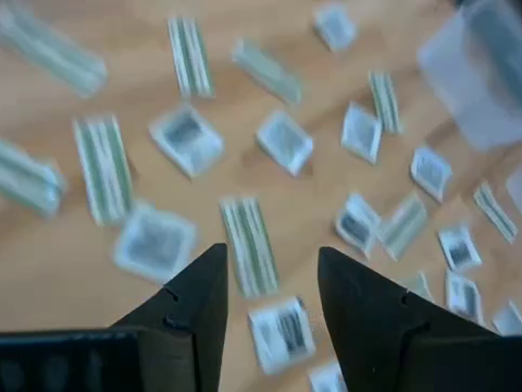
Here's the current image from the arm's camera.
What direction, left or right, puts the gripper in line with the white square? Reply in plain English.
I'm going with left.

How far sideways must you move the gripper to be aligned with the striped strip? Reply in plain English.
8 millimetres to the left, approximately.

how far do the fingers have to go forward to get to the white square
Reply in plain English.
The white square is 146 millimetres ahead.

